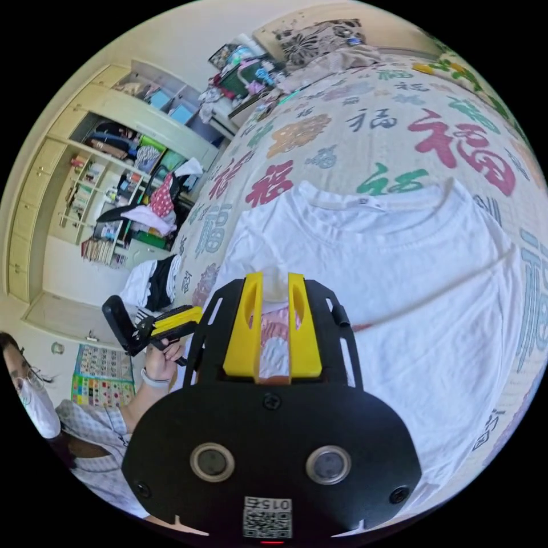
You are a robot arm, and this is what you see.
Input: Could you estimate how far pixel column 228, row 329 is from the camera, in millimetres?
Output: around 76 mm
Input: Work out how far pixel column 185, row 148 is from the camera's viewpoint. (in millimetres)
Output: around 1330 mm
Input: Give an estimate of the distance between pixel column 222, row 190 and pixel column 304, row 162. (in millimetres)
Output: around 286 mm
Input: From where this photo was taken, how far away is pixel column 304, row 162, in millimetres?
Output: around 238 mm
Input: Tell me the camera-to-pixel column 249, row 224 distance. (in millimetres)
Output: around 280 mm
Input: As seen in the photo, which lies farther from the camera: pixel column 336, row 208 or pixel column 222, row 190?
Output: pixel column 222, row 190
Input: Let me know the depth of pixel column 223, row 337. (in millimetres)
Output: around 72 mm
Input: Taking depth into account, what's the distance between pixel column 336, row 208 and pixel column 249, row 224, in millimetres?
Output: around 158 mm
